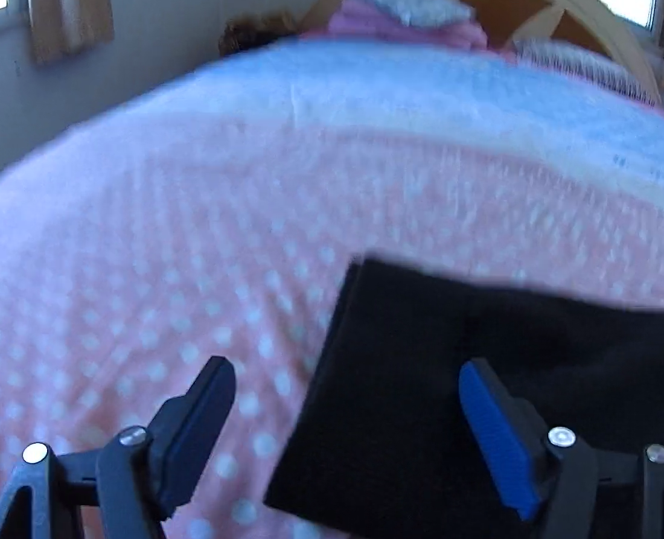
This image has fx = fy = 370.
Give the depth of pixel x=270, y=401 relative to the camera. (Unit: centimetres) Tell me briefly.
Looking through the camera, pixel x=270, y=401 is about 13.6 centimetres away.
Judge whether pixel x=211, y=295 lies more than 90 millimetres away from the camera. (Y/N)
Y
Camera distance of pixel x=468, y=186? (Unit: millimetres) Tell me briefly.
Pixel x=468, y=186 has a depth from the camera of 278 millimetres.
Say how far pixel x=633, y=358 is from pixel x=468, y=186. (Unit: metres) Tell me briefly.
Taking depth into account, pixel x=633, y=358 and pixel x=468, y=186 are 0.189 metres apart.
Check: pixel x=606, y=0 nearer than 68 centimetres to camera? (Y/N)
N
